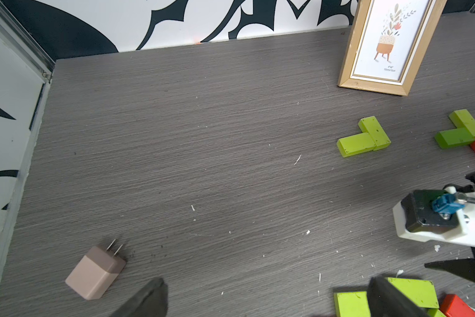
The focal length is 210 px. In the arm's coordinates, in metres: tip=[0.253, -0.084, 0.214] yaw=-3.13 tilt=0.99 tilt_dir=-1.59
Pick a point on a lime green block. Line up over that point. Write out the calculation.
Lime green block: pixel (417, 289)
Spot straight below the gripper: (257, 298)
Error right in the image ≈ 0.202 m
Error up in the image ≈ 0.008 m
Image right, in the arm's axes = (cos(yaw), sin(yaw)) = (cos(-3.13), sin(-3.13)) = (-1.000, -0.012)
Image up, in the arm's axes = (-sin(yaw), cos(yaw)) = (0.012, -1.000)
Move = error right × image right + error up × image up = 0.202 × (-1.000, -0.012) + 0.008 × (0.012, -1.000) = (-0.202, -0.010) m
New position = tip + move = (0.253, -0.084) + (-0.202, -0.010) = (0.051, -0.094) m
Distance to move = √((-0.202)² + (-0.010)²) = 0.202 m
Lined up before moving (within 0.02 m)? 0.202 ≥ 0.02, so no
